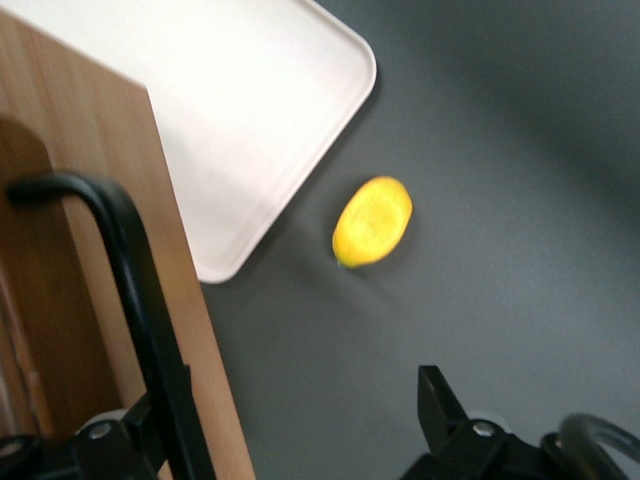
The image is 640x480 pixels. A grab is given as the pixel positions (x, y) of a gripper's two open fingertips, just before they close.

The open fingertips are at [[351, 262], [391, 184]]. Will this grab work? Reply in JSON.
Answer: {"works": false, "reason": "finger_hits_object"}

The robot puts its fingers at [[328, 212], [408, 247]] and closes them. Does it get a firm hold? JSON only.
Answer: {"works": true}

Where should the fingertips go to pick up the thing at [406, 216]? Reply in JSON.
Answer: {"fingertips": [[335, 203], [408, 242]]}

